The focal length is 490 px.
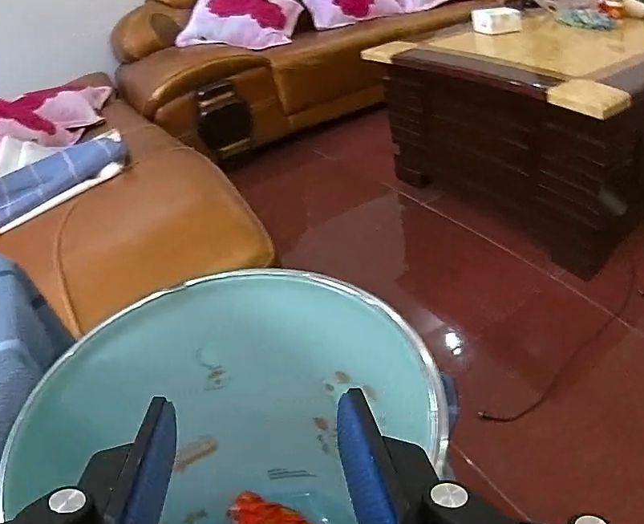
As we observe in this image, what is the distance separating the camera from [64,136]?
148.4 centimetres

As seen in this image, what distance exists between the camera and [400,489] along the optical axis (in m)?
0.082

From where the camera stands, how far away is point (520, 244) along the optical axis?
123.8 centimetres

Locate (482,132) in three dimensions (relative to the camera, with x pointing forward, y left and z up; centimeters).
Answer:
(118.0, -41.1, 32.4)

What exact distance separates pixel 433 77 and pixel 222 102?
33.28 inches

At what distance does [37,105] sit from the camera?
1.513m

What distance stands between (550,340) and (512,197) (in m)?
0.402

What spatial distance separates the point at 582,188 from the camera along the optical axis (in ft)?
3.244

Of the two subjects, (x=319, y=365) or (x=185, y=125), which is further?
(x=185, y=125)

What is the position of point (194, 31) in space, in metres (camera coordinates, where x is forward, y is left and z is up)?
(1.952, 0.527, 1.014)

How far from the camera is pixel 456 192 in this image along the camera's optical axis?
142.1cm

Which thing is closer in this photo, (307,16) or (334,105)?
(334,105)

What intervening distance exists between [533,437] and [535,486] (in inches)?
3.91

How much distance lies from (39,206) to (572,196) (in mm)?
1208

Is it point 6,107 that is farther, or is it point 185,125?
point 185,125

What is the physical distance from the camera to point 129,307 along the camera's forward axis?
285mm

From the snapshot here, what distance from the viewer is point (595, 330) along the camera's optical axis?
0.958 m

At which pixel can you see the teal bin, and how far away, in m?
(98,367), 0.271 m
